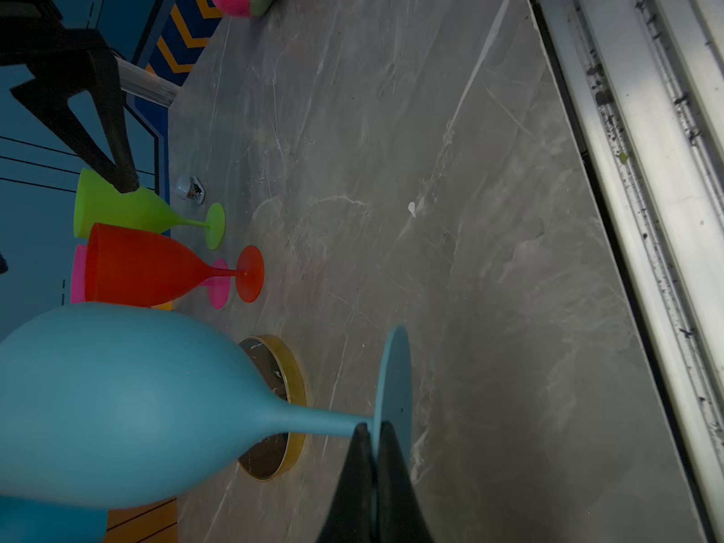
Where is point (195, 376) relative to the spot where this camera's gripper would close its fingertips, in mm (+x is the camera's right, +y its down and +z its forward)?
(-57, -18, 3)

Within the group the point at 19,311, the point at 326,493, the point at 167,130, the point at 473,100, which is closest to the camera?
the point at 473,100

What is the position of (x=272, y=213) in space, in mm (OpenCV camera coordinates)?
(-118, -72, 408)

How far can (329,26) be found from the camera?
350 millimetres

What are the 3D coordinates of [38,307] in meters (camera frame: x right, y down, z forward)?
(-0.542, 0.056, 0.540)

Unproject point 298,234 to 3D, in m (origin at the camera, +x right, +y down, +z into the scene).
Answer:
(-0.075, -0.042, 0.369)

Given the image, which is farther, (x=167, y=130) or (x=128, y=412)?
(x=167, y=130)

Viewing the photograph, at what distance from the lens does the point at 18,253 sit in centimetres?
53.9

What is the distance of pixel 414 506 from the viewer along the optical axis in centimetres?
6.4

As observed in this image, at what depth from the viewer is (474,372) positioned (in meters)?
0.22

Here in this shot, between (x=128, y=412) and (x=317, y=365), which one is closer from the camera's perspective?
(x=128, y=412)

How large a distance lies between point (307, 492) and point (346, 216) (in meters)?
0.28

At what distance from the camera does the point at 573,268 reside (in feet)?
0.60

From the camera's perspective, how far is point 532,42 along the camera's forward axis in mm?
204

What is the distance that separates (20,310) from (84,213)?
299mm

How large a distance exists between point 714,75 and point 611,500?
0.723 ft

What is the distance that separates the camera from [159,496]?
0.323 feet

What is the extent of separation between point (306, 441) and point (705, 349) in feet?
1.09

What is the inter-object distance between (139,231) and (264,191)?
151 millimetres

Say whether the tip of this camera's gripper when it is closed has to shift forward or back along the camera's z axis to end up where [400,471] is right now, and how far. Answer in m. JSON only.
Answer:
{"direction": "back", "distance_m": 0.023}

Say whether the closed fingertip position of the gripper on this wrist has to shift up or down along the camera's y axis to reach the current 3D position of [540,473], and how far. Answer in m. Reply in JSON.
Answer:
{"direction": "down", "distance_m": 0.071}

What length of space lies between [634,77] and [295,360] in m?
0.36

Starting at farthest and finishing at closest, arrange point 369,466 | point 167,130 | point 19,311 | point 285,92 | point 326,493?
point 167,130, point 19,311, point 285,92, point 326,493, point 369,466

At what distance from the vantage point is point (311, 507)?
327mm

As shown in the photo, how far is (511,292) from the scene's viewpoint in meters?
0.21

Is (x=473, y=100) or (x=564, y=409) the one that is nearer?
(x=564, y=409)

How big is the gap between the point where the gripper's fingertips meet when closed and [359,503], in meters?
0.03
